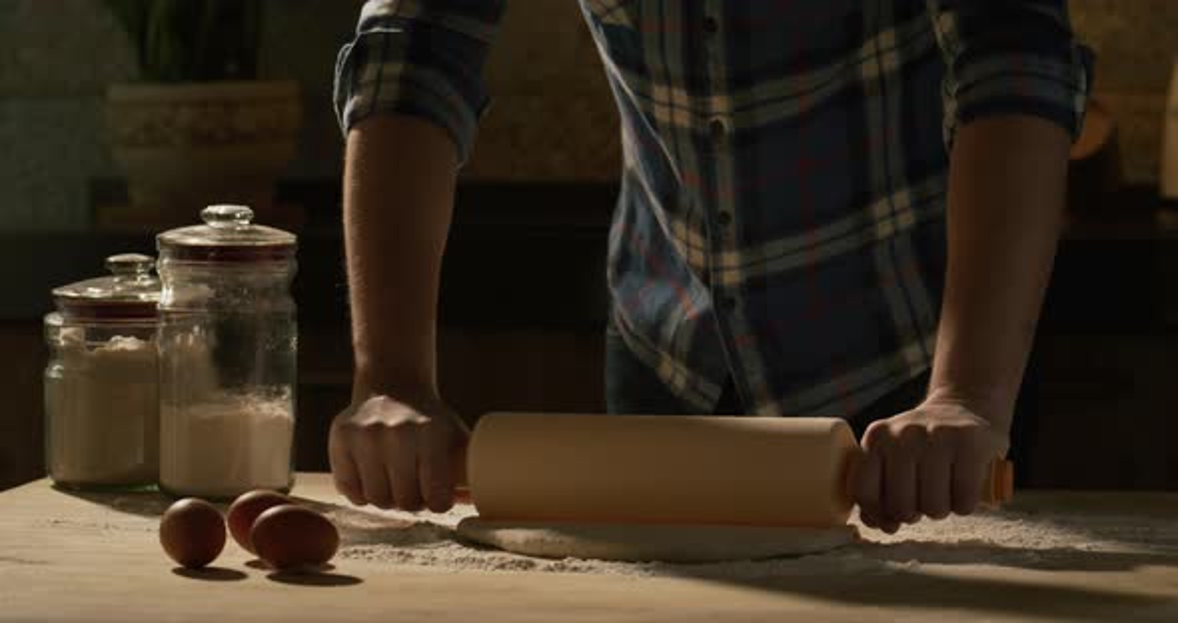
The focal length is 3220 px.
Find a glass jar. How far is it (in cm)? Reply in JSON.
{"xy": [226, 356], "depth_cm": 232.5}
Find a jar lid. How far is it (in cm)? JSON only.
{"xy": [226, 238], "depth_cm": 232.1}
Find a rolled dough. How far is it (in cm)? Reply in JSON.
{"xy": [653, 542], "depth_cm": 208.6}
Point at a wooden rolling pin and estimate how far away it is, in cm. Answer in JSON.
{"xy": [671, 470], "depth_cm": 213.9}
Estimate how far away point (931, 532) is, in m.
2.195
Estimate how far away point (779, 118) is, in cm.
257.2
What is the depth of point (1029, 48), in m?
2.282
